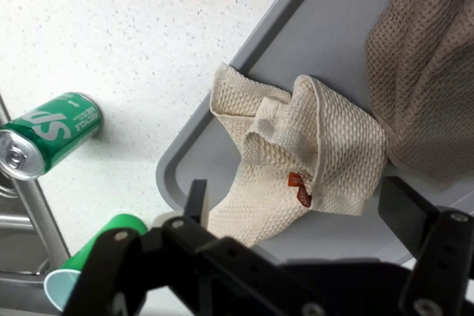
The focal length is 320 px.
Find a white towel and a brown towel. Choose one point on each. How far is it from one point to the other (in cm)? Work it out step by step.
White towel: at (345, 145), depth ≈ 28.8 cm
Brown towel: at (446, 88), depth ≈ 23.7 cm
Gap in the image plane ≈ 7.0 cm
Depth gap = 28.8 − 23.7 = 5.1 cm
Distance = √(gap in the image plane² + depth gap²) = √(7.0² + 5.1²) = 8.7 cm
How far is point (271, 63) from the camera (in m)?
0.315
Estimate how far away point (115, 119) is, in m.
0.382
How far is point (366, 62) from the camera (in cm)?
28.3
